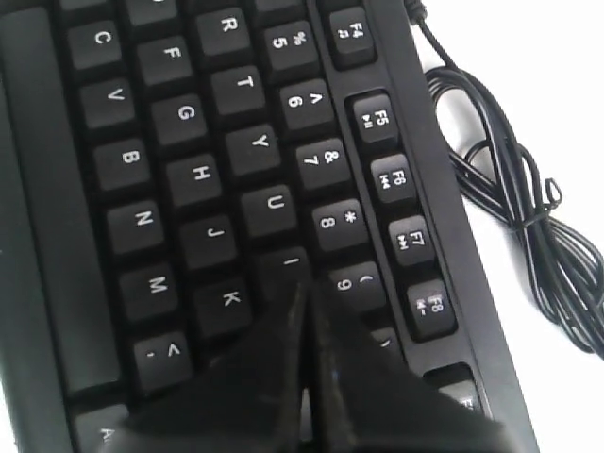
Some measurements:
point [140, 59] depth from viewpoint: 139 millimetres.
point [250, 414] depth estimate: 57 millimetres.
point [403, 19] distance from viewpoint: 148 millimetres.
